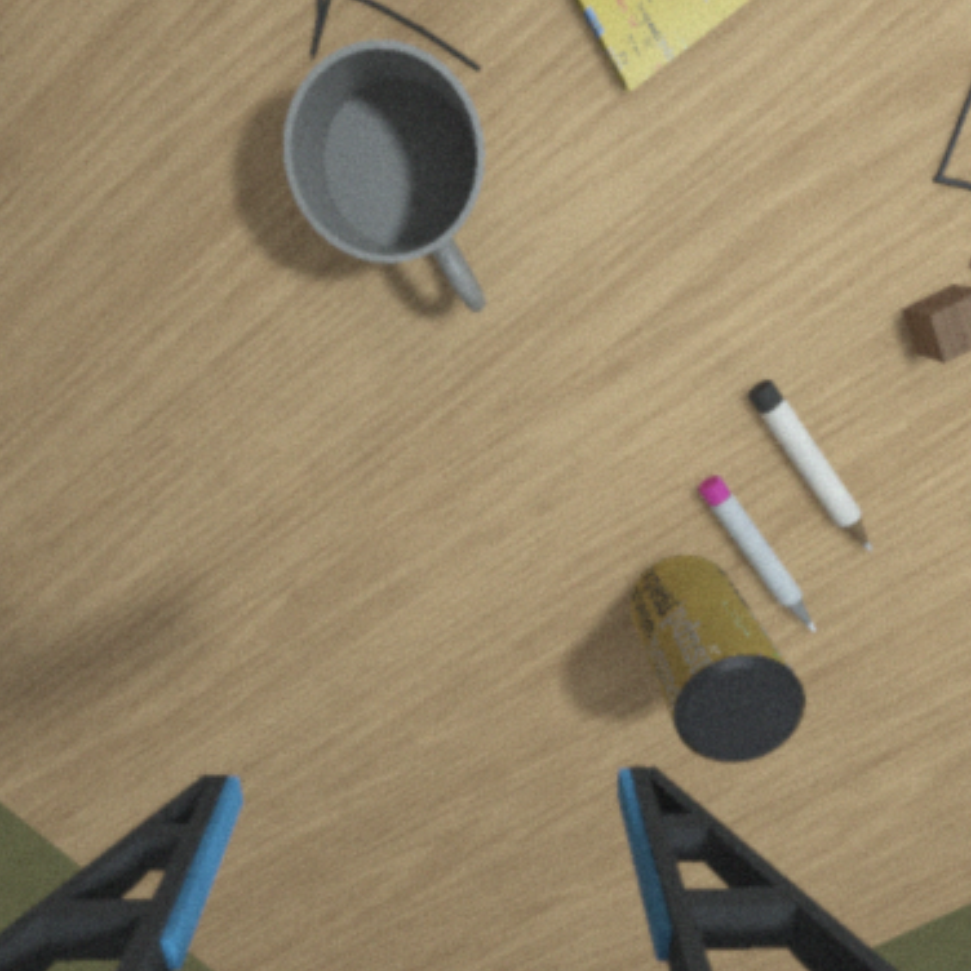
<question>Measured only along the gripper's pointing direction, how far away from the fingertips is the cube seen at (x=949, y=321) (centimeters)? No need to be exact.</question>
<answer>30 cm</answer>
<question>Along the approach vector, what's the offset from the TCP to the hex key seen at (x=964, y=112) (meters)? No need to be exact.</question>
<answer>0.33 m</answer>
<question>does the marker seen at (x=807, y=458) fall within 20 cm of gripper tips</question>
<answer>no</answer>
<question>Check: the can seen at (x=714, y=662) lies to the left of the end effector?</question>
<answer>no</answer>
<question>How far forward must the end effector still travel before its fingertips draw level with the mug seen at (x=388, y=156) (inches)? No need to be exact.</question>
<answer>13 in</answer>
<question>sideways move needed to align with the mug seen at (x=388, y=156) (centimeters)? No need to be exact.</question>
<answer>4 cm to the left</answer>
